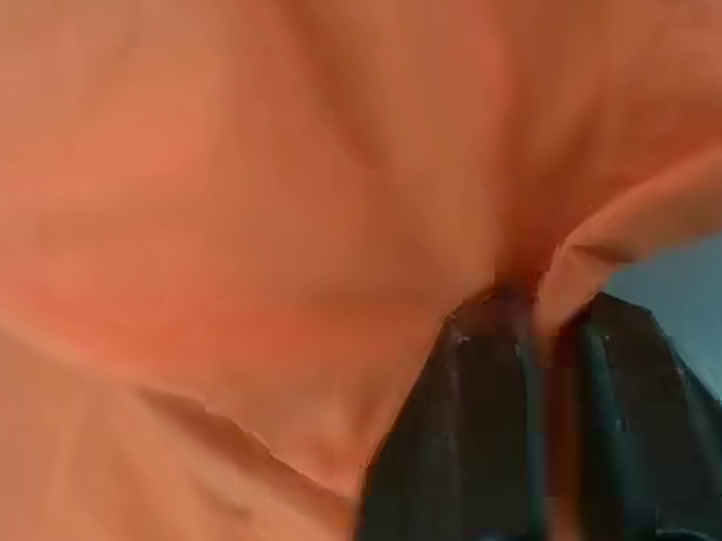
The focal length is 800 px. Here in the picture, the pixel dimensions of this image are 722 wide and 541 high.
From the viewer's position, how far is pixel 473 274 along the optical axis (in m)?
0.091

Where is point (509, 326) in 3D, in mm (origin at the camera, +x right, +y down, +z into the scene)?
(15, 6, 80)

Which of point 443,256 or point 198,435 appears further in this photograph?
point 198,435

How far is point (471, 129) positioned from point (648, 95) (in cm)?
1.9

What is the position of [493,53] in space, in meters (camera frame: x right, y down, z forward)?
(0.014, -0.024, 0.085)

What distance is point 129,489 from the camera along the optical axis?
136 millimetres

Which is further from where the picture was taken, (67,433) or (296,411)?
(67,433)

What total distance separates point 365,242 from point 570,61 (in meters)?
0.032

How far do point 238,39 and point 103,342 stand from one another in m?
0.049

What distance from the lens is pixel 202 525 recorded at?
0.131 meters

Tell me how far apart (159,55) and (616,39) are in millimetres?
54

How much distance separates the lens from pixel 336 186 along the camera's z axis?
0.094 metres

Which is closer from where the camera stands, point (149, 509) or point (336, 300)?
point (336, 300)

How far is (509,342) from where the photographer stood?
78 mm

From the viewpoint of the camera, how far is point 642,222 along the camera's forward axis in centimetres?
7.9

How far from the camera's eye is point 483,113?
0.087 metres

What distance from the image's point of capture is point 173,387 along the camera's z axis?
111 millimetres

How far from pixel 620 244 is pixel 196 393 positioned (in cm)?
6.1

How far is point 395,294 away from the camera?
0.318 ft

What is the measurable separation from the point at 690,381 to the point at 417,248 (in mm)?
35

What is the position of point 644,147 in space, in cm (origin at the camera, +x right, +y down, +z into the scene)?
(3.0, -1.3, 8.1)
